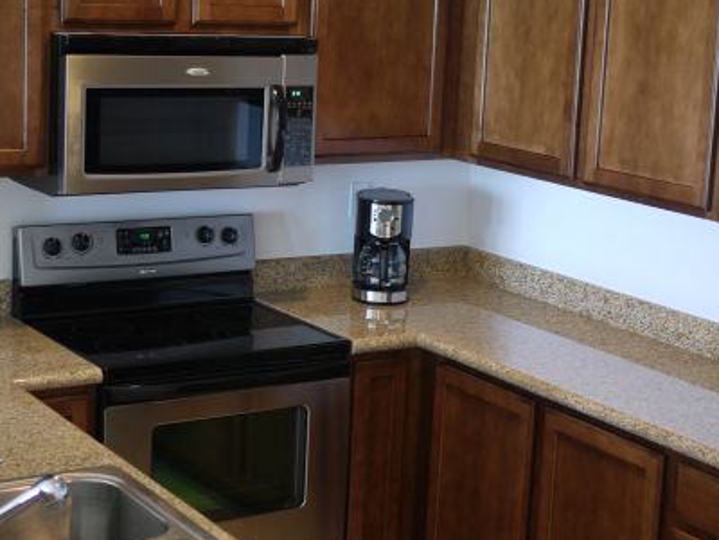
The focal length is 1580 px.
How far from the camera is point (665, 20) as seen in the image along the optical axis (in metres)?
3.90

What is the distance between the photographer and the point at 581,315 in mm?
4667

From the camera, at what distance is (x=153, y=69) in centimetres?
402

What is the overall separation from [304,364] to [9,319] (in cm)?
81

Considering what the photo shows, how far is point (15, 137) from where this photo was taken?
394cm

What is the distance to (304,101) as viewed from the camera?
14.1ft

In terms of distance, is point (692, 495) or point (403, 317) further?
point (403, 317)

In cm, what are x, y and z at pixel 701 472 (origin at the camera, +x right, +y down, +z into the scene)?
(77, 46, 354)

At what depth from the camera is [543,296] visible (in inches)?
190

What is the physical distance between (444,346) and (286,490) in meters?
0.57

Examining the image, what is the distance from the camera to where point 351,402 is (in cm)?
429

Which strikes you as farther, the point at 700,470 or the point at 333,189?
the point at 333,189

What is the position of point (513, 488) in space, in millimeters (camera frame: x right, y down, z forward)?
(404, 575, 4145)

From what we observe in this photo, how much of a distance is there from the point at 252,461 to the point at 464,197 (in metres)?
1.34

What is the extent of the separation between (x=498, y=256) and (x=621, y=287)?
0.57 meters

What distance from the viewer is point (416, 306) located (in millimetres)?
4669

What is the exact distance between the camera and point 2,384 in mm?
3667

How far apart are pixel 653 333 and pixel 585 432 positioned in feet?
2.23

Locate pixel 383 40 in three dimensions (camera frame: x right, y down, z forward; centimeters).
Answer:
(7, -65, 450)

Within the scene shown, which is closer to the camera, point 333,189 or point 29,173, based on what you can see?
point 29,173

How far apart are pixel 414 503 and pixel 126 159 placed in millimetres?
1272
